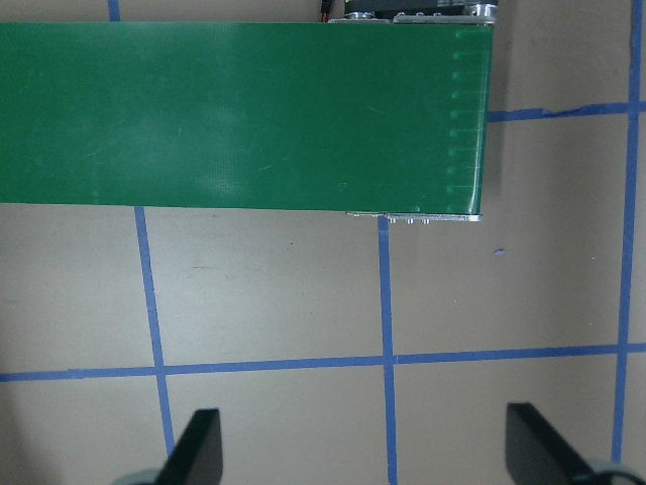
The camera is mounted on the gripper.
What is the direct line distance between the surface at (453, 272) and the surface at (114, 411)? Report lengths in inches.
roughly 15.7 in

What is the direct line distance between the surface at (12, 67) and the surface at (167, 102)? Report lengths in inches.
roughly 5.2 in

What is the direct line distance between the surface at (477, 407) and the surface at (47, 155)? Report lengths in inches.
roughly 19.0 in

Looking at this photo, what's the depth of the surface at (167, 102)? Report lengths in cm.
roughly 38.5 cm

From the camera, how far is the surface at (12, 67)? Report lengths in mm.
roughly 383 mm

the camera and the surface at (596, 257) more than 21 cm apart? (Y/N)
Y

